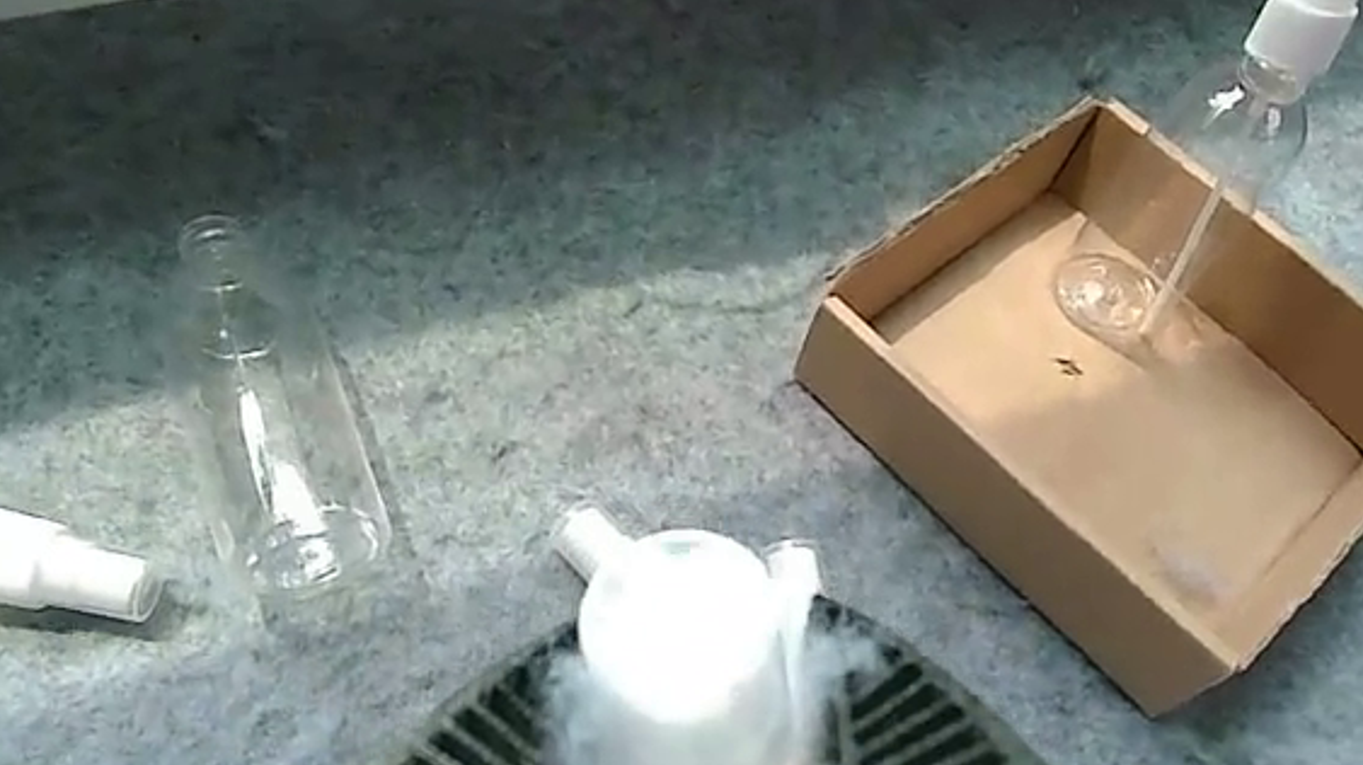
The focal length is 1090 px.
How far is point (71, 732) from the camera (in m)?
0.27
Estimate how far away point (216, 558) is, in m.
0.29
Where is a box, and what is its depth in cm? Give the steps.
Location: (981, 521)
Endpoints: (940, 201), (1331, 571)
Apparent size = √((1331 − 940)² + (571 − 201)²) = 538 px
Physical size ≈ 15.9 cm
Depth = focal length × physical size / apparent size = 1090 × 15.9 / 538 = 32.2 cm
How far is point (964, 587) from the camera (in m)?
0.33
